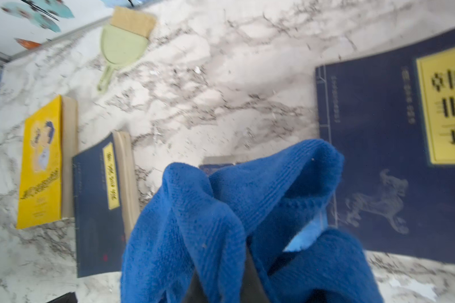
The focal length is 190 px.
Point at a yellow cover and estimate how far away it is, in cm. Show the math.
Location: (39, 210)
Edges: (38, 224), (42, 107)
Span in pixels = √((42 - 38)² + (224 - 107)²) = 117 px
True span ≈ 20.7 cm
Distance = focal length · true span / span in pixels = 190 · 20.7 / 117 = 33.6 cm
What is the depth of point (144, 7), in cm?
37.3
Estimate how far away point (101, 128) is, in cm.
35.0
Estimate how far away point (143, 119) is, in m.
0.319
